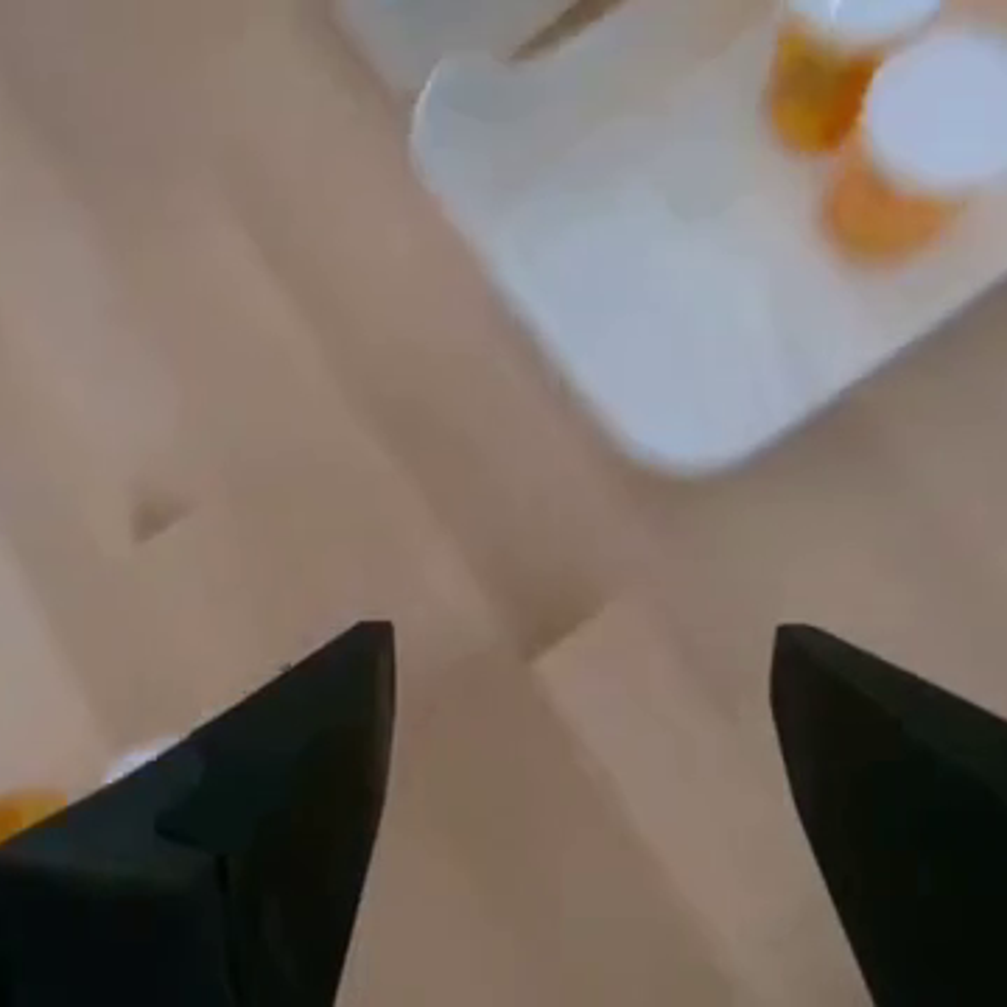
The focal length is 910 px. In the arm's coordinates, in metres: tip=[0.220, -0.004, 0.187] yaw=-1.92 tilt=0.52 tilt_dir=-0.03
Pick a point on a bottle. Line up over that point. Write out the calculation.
Bottle: pixel (809, 93)
Where the gripper would land: (648, 630)
Gap right in the picture ~ 0.055 m
Gap up in the picture ~ 0.168 m
Picture right, in the arm's axes = (cos(yaw), sin(yaw)) = (cos(-1.92), sin(-1.92)) = (-0.342, -0.940)
Picture up, in the arm's axes = (-sin(yaw), cos(yaw)) = (0.940, -0.342)
Move = gap right * picture right + gap up * picture up = 0.055 * (-0.342, -0.940) + 0.168 * (0.940, -0.342) = (0.139, -0.109) m
New position = tip + move = (0.220, -0.004) + (0.139, -0.109) = (0.359, -0.113) m
Length of the move = sqrt(0.139**2 + (-0.109)**2) = 0.177 m
Already lined up (within 0.02 m)? 0.177 >= 0.02, so no
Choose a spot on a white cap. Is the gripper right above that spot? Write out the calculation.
White cap: pixel (952, 110)
Where the gripper would land: (648, 630)
Gap right in the picture ~ 0.085 m
Gap up in the picture ~ 0.137 m
Picture right, in the arm's axes = (cos(yaw), sin(yaw)) = (cos(-1.92), sin(-1.92)) = (-0.342, -0.940)
Picture up, in the arm's axes = (-sin(yaw), cos(yaw)) = (0.940, -0.342)
Move = gap right * picture right + gap up * picture up = 0.085 * (-0.342, -0.940) + 0.137 * (0.940, -0.342) = (0.100, -0.127) m
New position = tip + move = (0.220, -0.004) + (0.100, -0.127) = (0.320, -0.131) m
Length of the move = sqrt(0.100**2 + (-0.127)**2) = 0.162 m
Lined up (within 0.02 m)? 0.162 >= 0.02, so no
